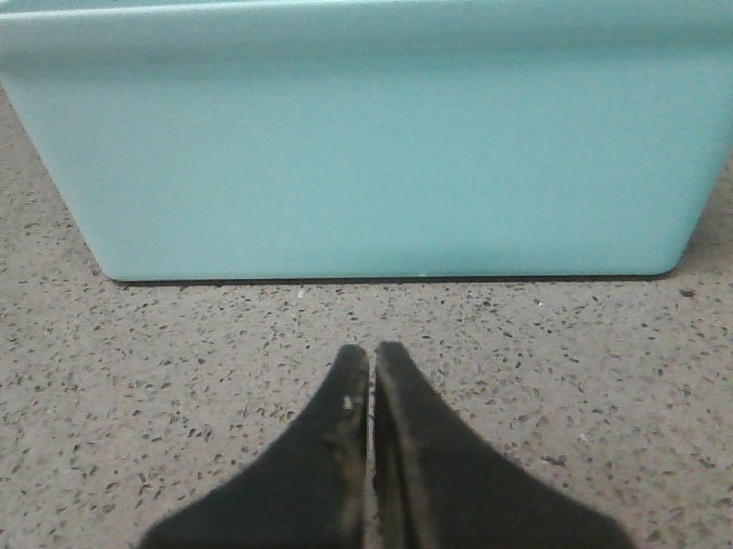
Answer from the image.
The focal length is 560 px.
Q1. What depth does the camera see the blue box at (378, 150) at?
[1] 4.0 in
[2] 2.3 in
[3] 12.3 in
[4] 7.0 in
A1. 4

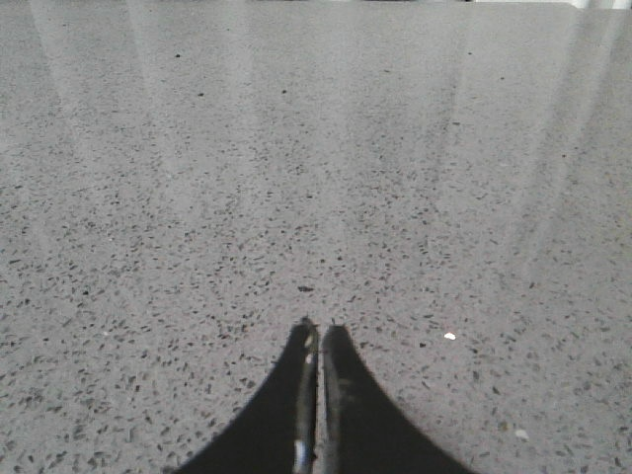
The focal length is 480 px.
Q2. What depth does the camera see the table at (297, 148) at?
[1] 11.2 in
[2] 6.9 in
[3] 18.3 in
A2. 1

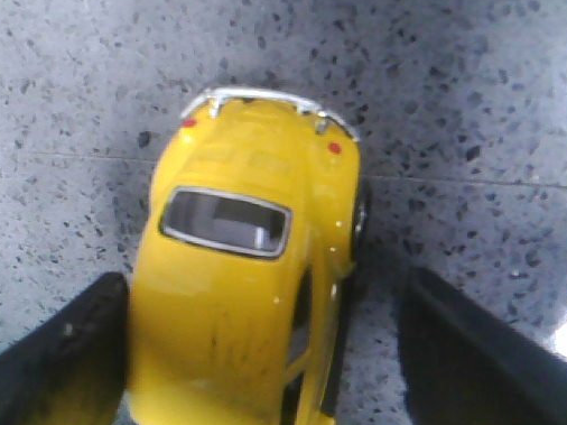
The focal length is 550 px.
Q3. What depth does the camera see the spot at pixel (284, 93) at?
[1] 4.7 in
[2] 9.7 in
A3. 1

